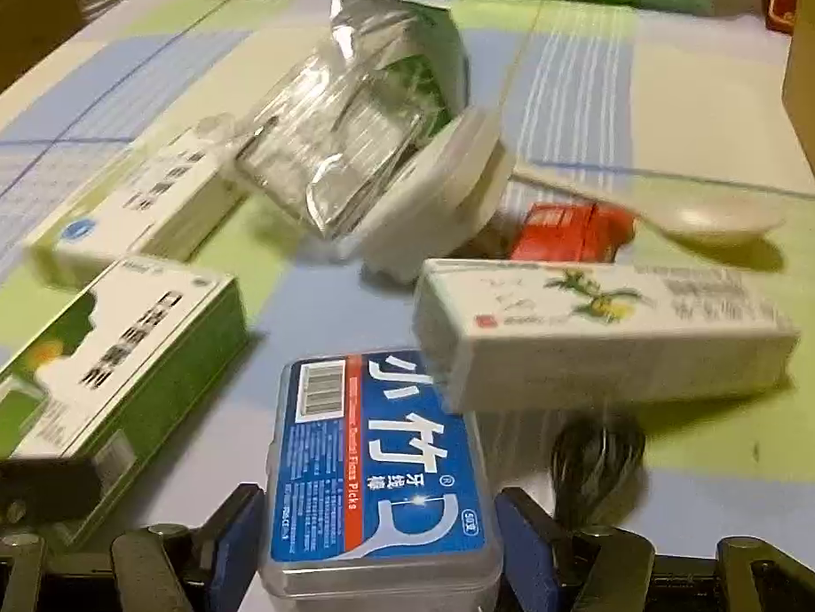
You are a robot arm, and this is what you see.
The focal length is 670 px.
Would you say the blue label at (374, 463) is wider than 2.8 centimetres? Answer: yes
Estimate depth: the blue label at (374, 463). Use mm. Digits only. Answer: 138
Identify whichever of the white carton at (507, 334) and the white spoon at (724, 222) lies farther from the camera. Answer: white spoon
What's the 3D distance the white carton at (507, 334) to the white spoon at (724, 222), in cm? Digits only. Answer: 15.8
